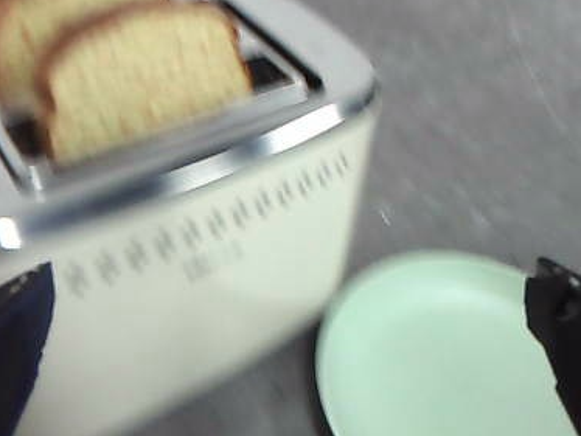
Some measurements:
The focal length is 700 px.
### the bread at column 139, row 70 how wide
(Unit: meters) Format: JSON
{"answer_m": 0.058}

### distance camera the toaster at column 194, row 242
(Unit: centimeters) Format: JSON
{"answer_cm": 33.0}

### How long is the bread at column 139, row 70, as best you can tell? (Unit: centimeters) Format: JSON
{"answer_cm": 9.8}

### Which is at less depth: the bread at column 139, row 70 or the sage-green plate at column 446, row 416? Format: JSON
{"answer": "bread"}

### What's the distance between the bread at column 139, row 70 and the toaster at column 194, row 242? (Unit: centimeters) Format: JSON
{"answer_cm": 8.4}

